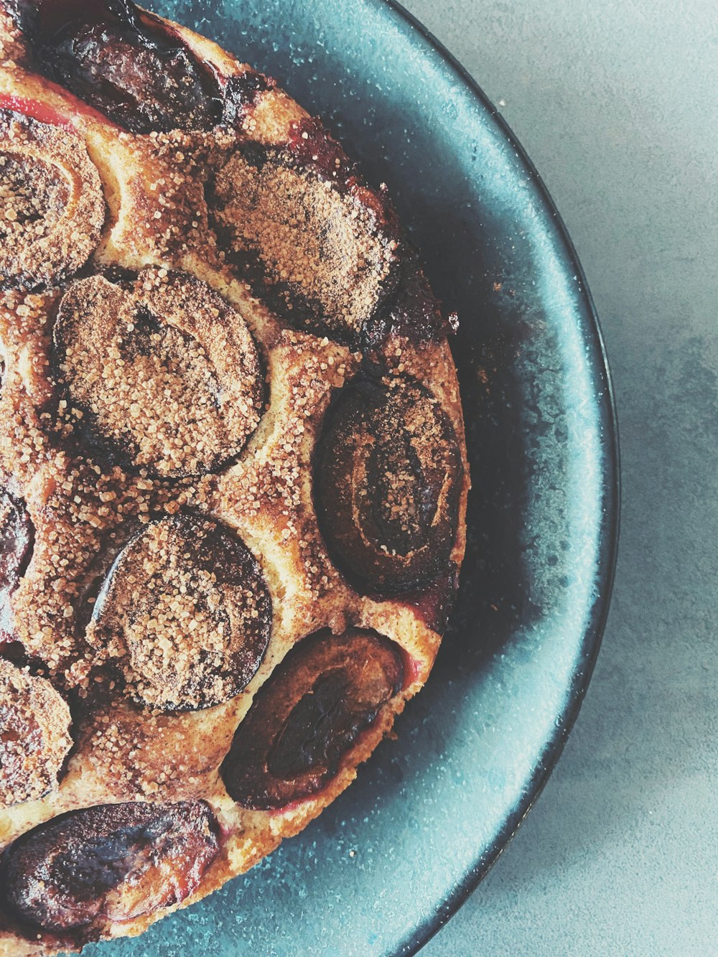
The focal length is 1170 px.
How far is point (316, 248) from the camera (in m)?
0.252
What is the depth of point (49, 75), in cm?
24.0
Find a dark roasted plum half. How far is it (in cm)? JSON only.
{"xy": [389, 484], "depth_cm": 25.3}
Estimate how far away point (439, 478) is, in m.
0.257
